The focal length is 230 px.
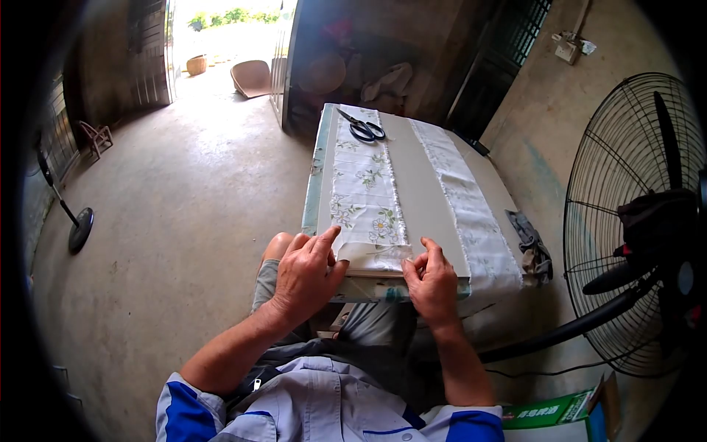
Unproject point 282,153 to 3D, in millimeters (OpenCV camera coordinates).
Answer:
(-582, -472, 1395)

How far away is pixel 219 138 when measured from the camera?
131.7 cm

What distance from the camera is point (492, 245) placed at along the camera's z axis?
1.587ft

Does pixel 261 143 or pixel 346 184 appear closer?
pixel 346 184

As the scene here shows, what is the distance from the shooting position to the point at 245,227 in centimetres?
101.9

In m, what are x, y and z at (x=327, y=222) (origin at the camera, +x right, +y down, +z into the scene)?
(-0.075, -0.003, 0.402)

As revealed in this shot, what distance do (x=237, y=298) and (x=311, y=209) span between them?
2.343 feet

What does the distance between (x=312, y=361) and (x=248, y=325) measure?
0.177m

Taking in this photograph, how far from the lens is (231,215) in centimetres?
103.9

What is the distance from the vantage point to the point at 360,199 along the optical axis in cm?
45.5

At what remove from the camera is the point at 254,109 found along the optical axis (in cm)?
163.0

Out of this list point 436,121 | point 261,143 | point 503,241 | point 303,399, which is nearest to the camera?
point 303,399

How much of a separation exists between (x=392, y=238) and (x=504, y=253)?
0.966ft

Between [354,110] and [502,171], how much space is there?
65.9 cm

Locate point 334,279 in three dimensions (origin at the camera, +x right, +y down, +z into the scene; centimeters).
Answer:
(-5.1, 8.1, 32.2)

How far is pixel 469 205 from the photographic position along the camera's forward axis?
543mm

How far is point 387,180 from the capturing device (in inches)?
19.98

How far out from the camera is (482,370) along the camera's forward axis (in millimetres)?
289

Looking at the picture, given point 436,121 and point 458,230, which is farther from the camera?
point 436,121

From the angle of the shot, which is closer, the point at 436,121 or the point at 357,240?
the point at 357,240

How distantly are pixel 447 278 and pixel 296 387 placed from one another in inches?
11.09

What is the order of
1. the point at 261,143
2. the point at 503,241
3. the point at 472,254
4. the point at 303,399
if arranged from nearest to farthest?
the point at 303,399 < the point at 472,254 < the point at 503,241 < the point at 261,143

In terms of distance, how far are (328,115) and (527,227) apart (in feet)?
2.227
